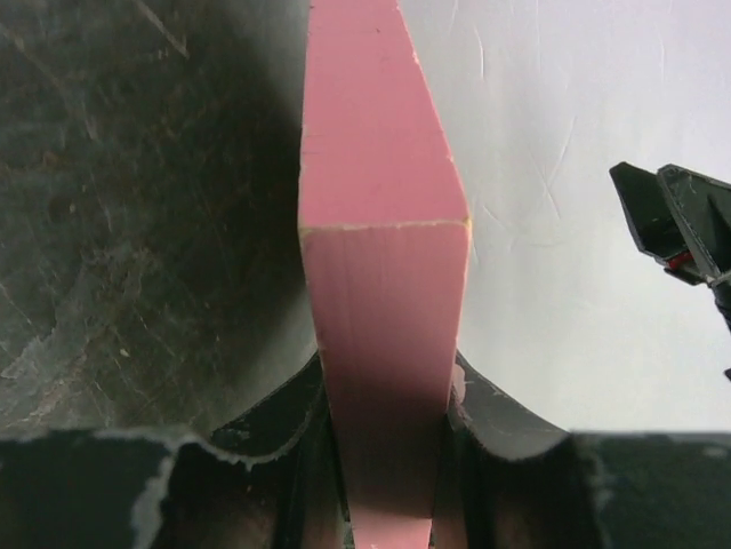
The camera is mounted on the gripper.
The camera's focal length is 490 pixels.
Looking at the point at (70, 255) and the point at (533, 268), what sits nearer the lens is the point at (70, 255).
